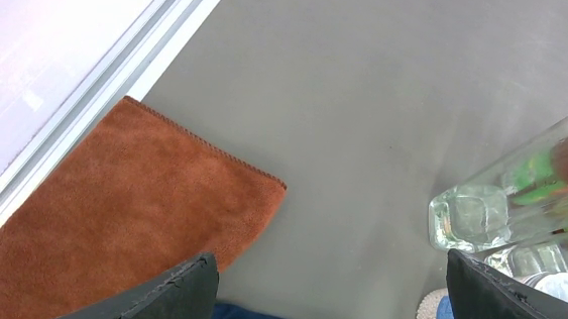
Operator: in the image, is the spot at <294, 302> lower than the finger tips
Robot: Yes.
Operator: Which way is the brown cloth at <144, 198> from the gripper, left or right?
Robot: Left.
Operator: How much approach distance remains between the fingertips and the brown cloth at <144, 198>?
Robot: 13.3 centimeters.
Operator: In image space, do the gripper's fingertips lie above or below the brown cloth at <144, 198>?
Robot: Below.
